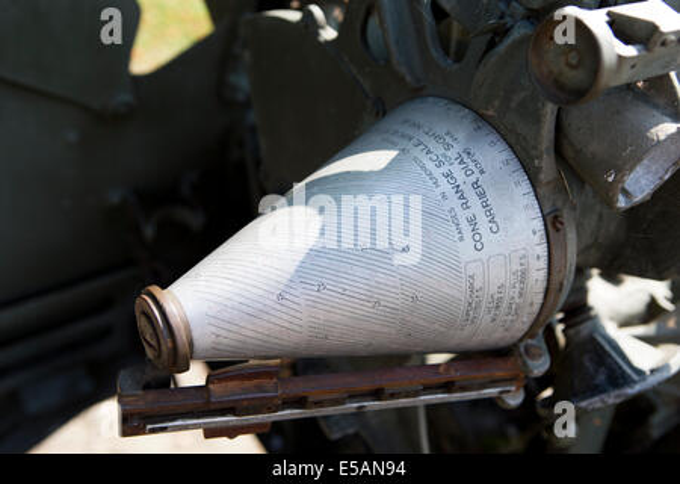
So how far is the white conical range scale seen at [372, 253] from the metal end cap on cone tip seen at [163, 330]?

4.6 inches

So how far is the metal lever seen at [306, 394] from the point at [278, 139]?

9.7 inches

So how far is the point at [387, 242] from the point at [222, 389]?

4.6 inches

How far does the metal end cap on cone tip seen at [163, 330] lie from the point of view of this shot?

22.3 inches

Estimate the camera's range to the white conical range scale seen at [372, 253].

23.7 inches

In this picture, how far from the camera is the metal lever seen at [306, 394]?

24.6 inches

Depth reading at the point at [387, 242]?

23.8 inches

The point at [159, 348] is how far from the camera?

22.6 inches

